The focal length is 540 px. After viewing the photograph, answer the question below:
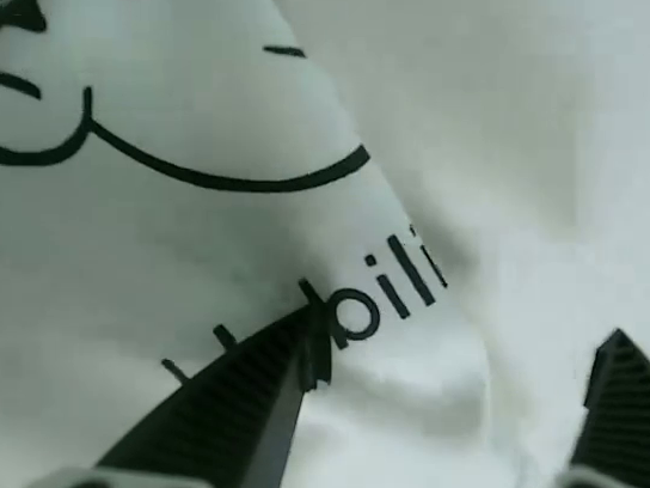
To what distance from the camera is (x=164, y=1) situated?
117 millimetres

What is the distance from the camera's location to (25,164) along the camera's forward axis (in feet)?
0.41

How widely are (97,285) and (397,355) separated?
0.252 feet

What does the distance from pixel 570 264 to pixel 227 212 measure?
0.09 m

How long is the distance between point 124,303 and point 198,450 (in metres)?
0.06

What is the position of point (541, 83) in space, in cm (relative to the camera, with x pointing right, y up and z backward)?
(5.1, 3.8, -12.5)

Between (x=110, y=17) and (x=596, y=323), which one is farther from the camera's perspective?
(x=596, y=323)

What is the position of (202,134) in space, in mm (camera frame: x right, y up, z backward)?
(-28, 25, -125)

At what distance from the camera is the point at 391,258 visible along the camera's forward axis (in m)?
0.14

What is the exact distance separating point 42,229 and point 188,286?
3.6 centimetres

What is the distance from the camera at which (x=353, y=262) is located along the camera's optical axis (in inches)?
5.32

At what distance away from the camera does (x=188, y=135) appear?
0.412 feet

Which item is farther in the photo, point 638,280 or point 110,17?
point 638,280

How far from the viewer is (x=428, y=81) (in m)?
0.12

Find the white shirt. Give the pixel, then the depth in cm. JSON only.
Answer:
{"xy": [181, 115], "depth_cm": 12.4}

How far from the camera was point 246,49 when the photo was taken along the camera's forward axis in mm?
120

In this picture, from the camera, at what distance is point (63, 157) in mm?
126
